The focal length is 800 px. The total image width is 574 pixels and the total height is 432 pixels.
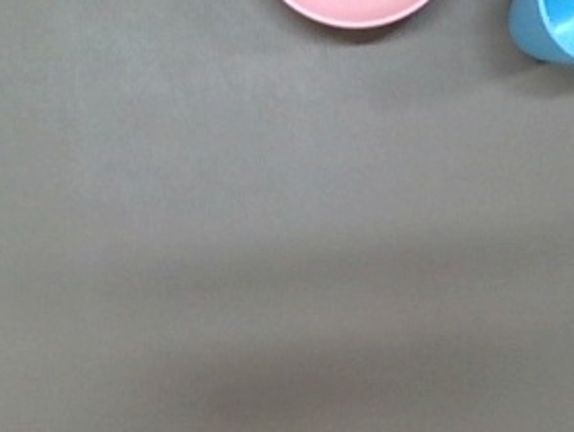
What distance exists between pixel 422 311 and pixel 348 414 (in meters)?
0.091

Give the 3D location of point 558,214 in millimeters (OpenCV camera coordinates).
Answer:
(187, 0, 556)

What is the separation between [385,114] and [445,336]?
6.34 inches

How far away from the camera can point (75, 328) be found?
0.561 m

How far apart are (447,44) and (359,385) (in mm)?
244

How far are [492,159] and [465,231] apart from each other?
0.053 m

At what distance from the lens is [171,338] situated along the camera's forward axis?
562mm

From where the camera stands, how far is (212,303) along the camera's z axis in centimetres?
56.0

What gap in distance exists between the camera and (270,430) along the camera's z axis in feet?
1.866

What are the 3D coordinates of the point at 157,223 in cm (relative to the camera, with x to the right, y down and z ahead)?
(-9.1, 0.5, 55.4)

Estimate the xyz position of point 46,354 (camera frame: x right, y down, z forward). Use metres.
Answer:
(-0.173, 0.100, 0.563)

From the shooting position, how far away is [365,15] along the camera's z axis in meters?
0.508

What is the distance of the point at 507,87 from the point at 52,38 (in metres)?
0.312

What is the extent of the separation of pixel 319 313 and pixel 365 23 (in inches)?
7.91

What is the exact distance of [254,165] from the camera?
1.809ft

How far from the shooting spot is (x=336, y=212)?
55.5 cm

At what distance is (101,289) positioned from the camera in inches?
21.98

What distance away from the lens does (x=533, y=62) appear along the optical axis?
1.795 ft
